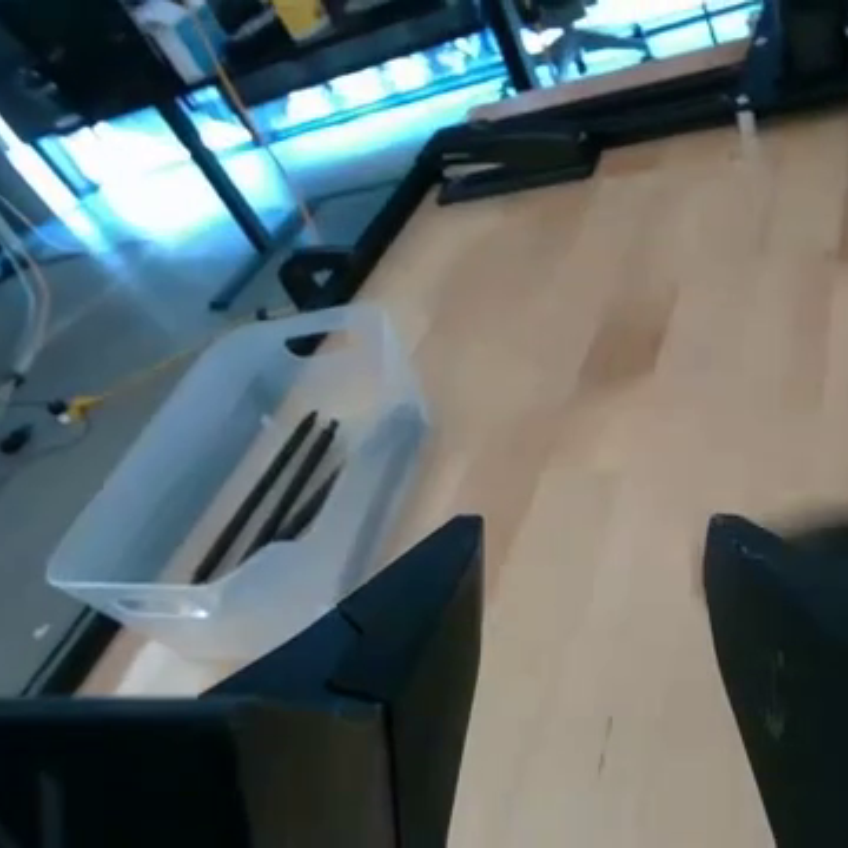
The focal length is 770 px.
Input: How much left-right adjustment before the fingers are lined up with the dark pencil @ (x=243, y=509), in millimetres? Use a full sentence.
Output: The lateral shift required before the jaws line up with the dark pencil @ (x=243, y=509) is 185 mm left.
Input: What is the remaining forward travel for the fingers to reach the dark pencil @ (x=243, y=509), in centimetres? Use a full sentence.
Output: Along the gripper's pointing direction, the dark pencil @ (x=243, y=509) lies ahead of the fingertips by 32.7 cm.
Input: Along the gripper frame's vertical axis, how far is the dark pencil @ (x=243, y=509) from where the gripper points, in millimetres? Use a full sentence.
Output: The up/down offset of the dark pencil @ (x=243, y=509) from the tool axis, in gripper coordinates, is 150 mm down.
